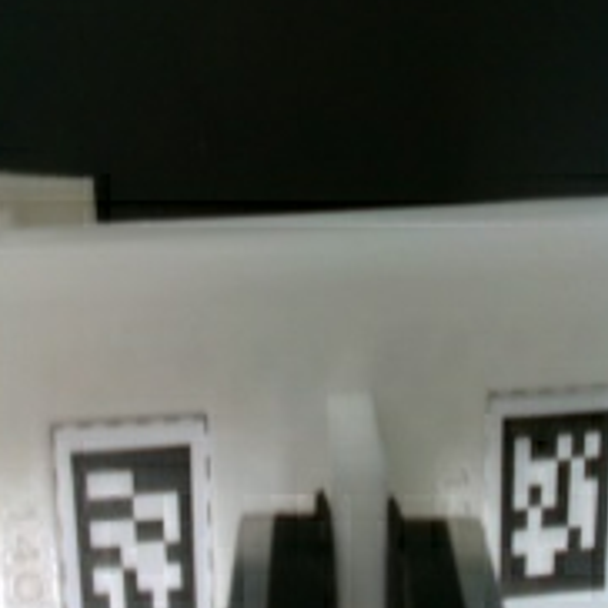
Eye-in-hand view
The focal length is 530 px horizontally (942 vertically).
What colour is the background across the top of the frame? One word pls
Black
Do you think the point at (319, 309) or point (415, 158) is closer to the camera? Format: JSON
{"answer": "point at (319, 309)"}
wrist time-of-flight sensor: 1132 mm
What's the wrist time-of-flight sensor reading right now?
The wrist time-of-flight sensor reads 1132 mm.
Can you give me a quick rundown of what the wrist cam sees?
A pale, flat-faced object fills most of the lower view, with two black-and-white square-patterned markers stuck on it and a thin upright ridge between them. Dark gripper fingertips poke in at the bottom edge, one on each side of the ridge. The area above is almost entirely black, and the image is a bit blurry.
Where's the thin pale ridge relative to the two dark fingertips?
The ridge is between the two dark fingertips.
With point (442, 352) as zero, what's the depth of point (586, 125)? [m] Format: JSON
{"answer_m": 0.070}
